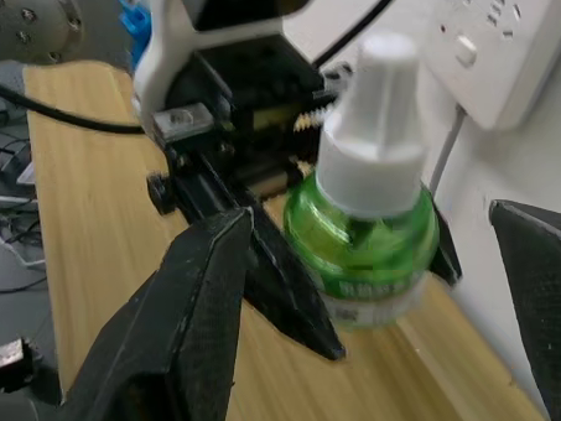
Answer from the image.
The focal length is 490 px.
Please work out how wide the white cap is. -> 2.4 cm
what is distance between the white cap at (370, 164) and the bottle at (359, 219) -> 1.8 cm
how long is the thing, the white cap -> 4.5 cm
